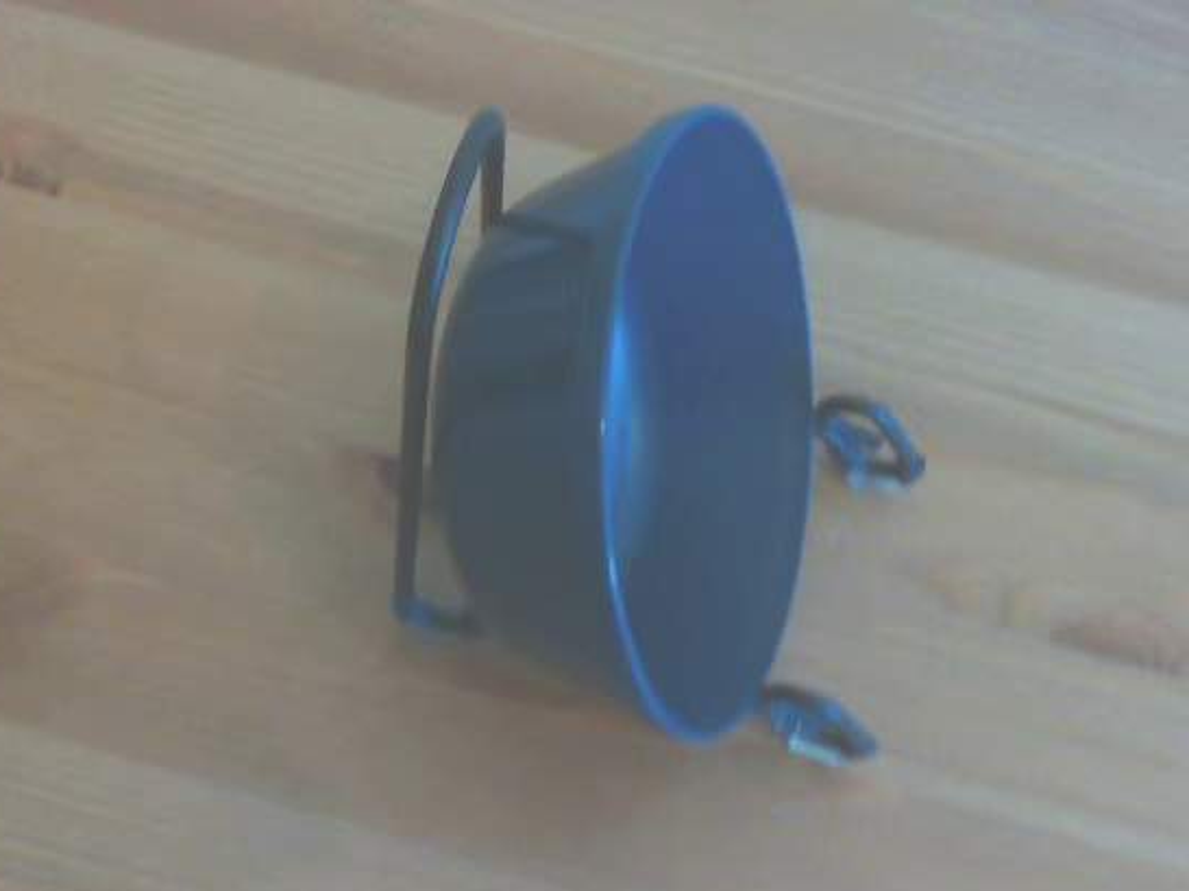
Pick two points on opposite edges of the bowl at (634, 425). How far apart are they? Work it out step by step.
True size ≈ 12.8 cm
Opposite edges: (617, 698), (711, 104)
Size in pixels = √((711 − 617)² + (698 − 104)²) = 601 px
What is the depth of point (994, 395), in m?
0.369
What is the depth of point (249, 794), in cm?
32.1
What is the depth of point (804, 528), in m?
0.334
